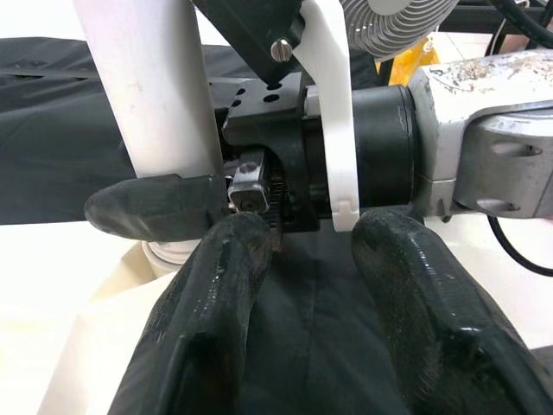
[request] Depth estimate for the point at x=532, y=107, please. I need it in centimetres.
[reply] 9.8
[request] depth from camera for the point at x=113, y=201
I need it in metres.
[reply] 0.130
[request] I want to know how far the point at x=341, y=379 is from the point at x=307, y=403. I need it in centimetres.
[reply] 2.1
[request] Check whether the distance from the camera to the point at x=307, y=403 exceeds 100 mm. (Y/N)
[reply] Y
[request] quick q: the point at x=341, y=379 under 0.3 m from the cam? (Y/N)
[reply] Y
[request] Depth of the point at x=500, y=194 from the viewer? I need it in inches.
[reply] 4.2
